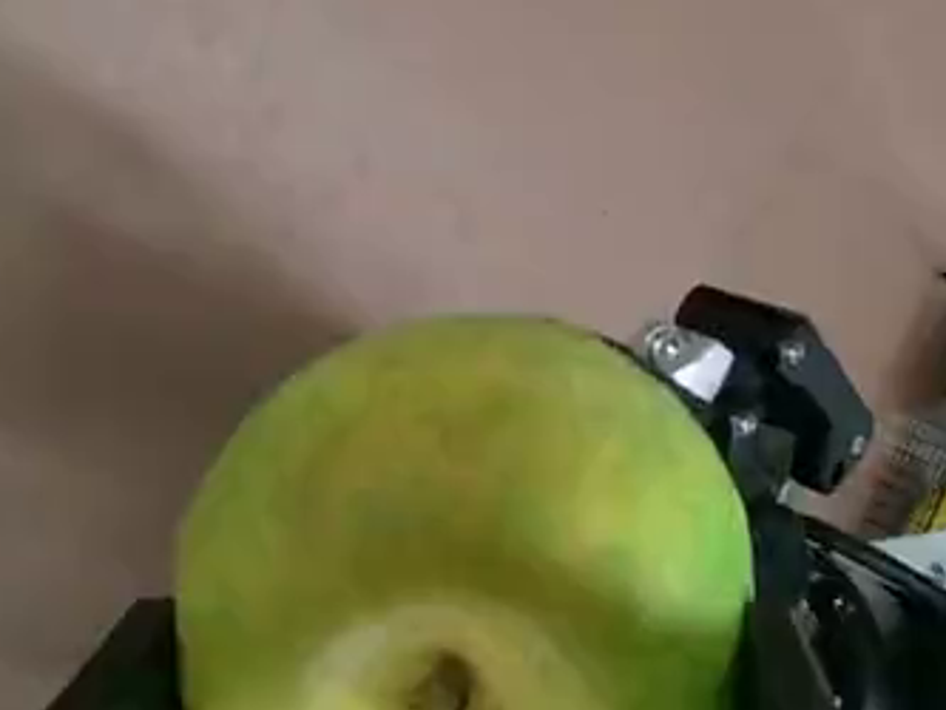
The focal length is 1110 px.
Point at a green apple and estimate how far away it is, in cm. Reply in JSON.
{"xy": [461, 558], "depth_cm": 12.1}
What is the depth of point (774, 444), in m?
0.250
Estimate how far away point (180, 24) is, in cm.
41.1
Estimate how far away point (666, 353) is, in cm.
24.0
